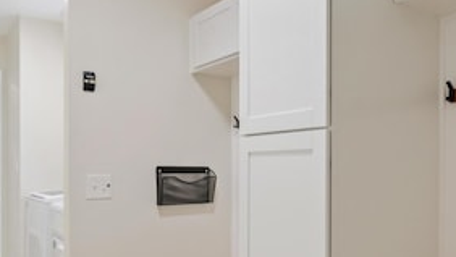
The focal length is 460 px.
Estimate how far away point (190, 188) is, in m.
2.672
